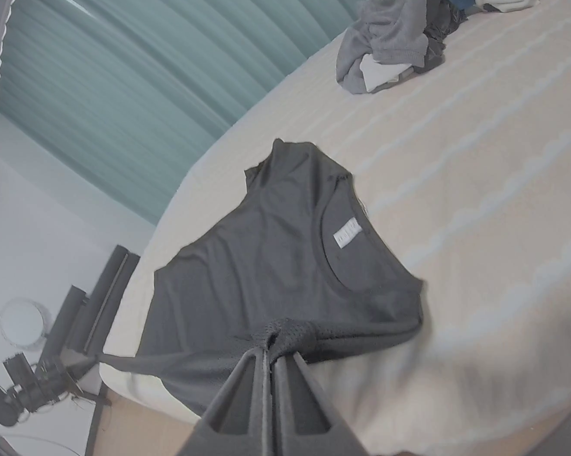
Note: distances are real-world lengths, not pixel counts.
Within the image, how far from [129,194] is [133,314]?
206.6cm

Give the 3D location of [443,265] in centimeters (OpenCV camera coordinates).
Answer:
(12.9, 2.9, 16.2)

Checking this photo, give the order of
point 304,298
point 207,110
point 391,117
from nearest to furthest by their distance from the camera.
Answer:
1. point 304,298
2. point 391,117
3. point 207,110

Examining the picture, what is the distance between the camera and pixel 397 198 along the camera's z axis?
9.11 inches

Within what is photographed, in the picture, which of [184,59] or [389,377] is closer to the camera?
[389,377]

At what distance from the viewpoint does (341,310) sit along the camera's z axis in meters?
0.199

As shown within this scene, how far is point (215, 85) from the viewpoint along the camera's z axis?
1411 millimetres

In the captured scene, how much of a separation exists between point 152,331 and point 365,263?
49.5 cm

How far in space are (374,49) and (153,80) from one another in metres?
1.721

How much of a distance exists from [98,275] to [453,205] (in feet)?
9.061

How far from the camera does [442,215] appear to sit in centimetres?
18.5

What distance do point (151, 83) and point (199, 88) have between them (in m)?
0.396

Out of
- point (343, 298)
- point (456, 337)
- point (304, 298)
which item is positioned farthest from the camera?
point (304, 298)

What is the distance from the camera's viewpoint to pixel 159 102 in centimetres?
146.5

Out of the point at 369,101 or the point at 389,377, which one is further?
the point at 369,101

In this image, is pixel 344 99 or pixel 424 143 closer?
pixel 424 143

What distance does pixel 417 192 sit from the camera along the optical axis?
0.710 feet

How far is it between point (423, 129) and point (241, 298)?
13.04 inches

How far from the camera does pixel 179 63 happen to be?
4.160ft

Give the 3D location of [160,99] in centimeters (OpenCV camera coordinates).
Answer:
(-95.6, -102.1, 144.9)

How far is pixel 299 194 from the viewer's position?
354mm

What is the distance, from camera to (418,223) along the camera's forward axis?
0.198 m

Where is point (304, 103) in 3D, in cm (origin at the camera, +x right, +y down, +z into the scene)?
(6.2, -37.2, 62.0)
